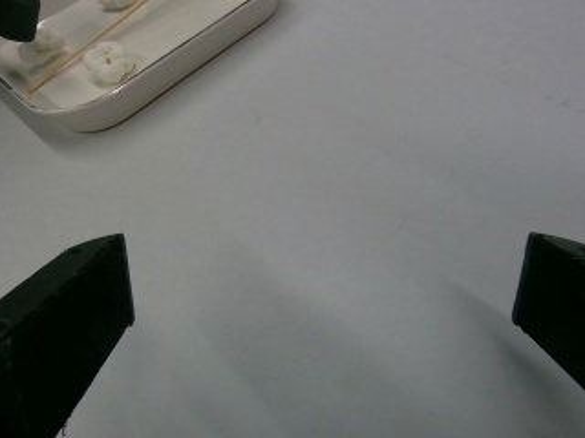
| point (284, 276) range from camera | 12.4 cm. |
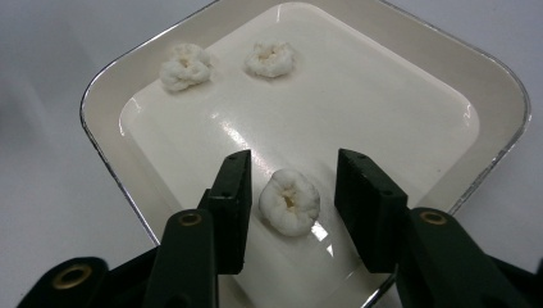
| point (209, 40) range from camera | 16.0 cm. |
